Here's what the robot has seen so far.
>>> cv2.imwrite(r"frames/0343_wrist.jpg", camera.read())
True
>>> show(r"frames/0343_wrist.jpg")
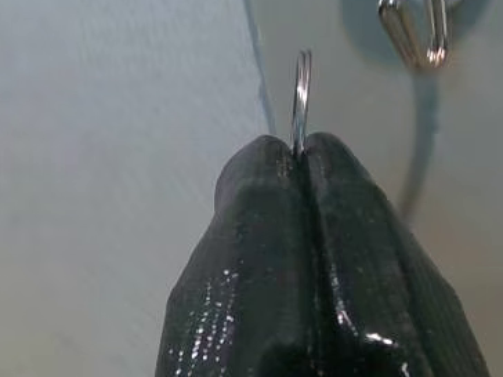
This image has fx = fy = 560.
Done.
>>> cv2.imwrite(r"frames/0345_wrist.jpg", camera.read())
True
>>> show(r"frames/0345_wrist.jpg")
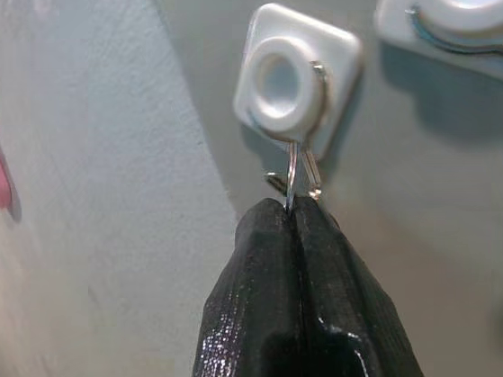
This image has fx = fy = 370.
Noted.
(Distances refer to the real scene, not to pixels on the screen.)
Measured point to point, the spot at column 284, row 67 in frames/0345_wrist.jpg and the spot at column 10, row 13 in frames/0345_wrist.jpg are 266 millimeters apart.
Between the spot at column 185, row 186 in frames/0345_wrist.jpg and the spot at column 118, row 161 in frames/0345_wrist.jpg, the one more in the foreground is the spot at column 185, row 186 in frames/0345_wrist.jpg.
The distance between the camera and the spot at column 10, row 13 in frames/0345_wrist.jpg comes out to 272 millimeters.
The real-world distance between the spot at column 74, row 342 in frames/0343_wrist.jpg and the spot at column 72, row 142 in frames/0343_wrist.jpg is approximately 86 millimeters.
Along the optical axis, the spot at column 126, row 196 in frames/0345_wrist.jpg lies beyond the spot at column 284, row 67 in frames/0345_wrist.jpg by 111 millimeters.
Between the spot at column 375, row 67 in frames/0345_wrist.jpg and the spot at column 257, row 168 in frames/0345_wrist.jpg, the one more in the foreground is the spot at column 375, row 67 in frames/0345_wrist.jpg.
